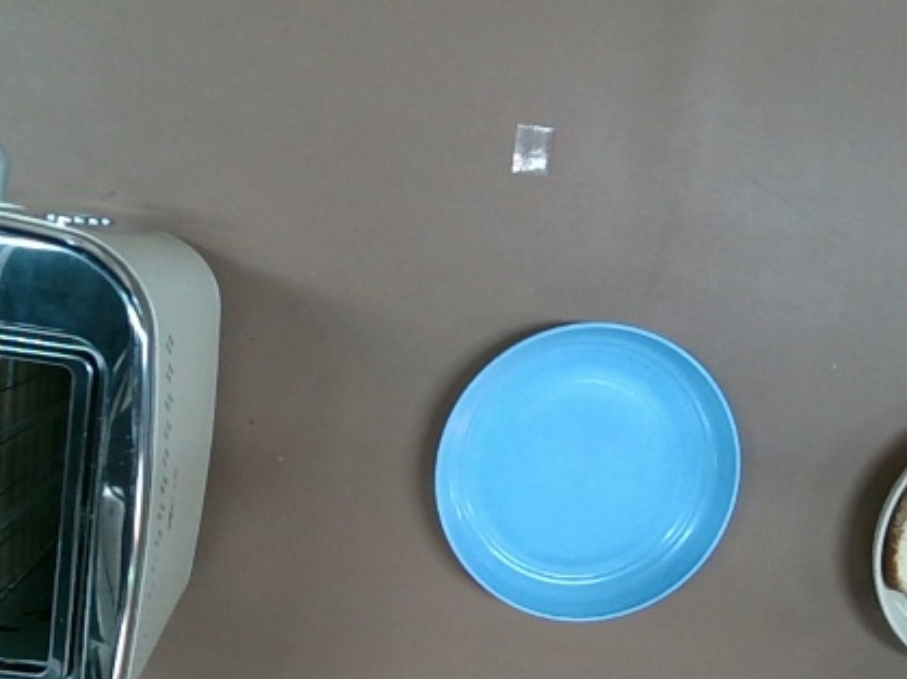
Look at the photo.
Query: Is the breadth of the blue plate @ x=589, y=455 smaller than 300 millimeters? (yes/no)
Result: yes
